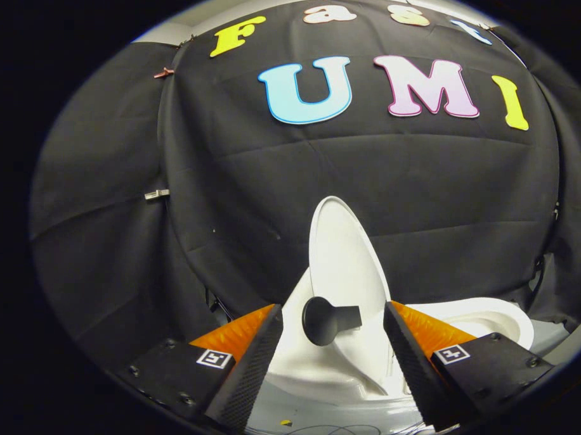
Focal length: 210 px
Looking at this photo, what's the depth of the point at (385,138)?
58.3cm
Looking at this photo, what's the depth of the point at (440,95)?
45.9cm
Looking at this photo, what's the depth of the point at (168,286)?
79.7cm
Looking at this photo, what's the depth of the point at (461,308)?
39.8cm
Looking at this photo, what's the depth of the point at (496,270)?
56.8cm
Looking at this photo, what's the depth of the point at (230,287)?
93.8cm
